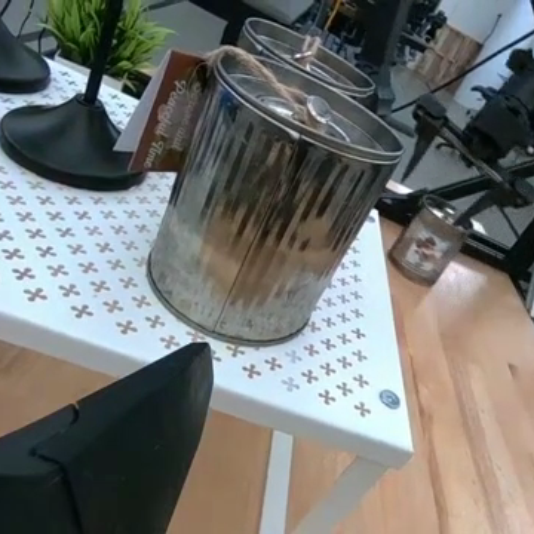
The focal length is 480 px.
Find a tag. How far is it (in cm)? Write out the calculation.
Pixel: (160, 126)
Endpoints: (144, 169), (183, 52)
Apparent size = sqrt((183 - 144)**2 + (169 - 52)**2) = 123 px
True size ~ 4.9 cm
Distance from the camera = focal length * true size / apparent size = 480 * 4.9 / 123 = 19.1 cm
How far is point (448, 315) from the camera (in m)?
0.596
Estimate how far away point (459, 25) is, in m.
4.063
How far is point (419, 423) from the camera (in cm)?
41.7
